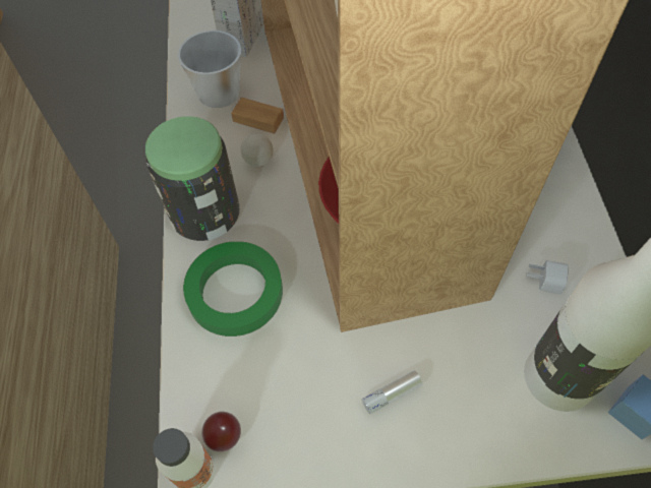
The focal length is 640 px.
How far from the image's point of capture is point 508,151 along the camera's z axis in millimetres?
495

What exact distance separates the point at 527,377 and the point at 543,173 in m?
0.25

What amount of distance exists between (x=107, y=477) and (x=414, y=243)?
1176 millimetres

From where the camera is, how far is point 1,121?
1.13 metres

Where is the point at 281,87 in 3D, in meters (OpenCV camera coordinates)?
(-0.064, -0.224, 0.915)

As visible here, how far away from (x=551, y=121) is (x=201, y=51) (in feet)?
1.87

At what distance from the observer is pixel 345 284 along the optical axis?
0.62 metres

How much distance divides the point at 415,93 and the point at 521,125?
0.10 meters

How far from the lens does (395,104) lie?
0.42 m

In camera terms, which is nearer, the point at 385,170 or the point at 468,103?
the point at 468,103

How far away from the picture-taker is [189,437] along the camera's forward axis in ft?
1.90

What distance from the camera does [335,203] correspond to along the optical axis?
782mm

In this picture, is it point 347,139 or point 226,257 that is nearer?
point 347,139

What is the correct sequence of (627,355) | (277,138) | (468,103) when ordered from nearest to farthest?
1. (468,103)
2. (627,355)
3. (277,138)

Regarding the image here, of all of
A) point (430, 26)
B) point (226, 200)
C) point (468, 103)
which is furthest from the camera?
point (226, 200)

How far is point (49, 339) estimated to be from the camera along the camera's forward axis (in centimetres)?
123.3

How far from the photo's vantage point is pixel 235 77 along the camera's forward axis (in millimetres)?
870

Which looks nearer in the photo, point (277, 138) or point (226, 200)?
point (226, 200)

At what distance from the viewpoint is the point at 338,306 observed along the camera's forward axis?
28.83 inches

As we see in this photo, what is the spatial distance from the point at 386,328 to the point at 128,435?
1.01 meters

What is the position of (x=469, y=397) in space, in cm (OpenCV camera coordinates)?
(15.4, 16.4, 68.0)

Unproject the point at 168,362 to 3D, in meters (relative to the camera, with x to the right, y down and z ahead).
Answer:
(-0.175, 0.132, 0.708)

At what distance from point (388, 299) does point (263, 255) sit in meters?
0.16
